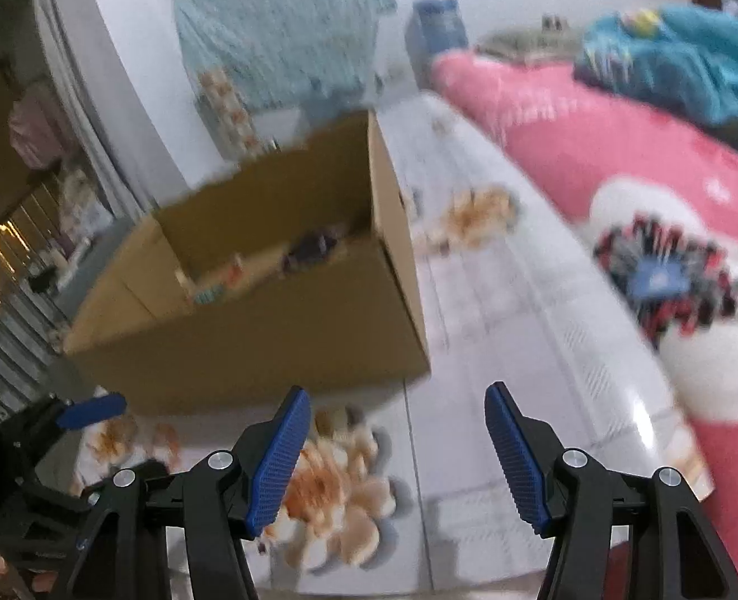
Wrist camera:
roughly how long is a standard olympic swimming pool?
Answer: an olympic swimming pool is 50 metres long.
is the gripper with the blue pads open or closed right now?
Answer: it's open, with a clear gap between the two blue pads.
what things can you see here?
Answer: there's an open cardboard box with a few small items in it, a table with a flowery cover, a pink patterned blanket, some blue cloth, a big blue bottle and black gripper parts with blue pads.
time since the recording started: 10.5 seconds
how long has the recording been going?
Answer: it's been going for 10.5 seconds.
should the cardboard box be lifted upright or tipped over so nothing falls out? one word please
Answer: upright
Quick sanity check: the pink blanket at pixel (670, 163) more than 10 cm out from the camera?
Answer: yes
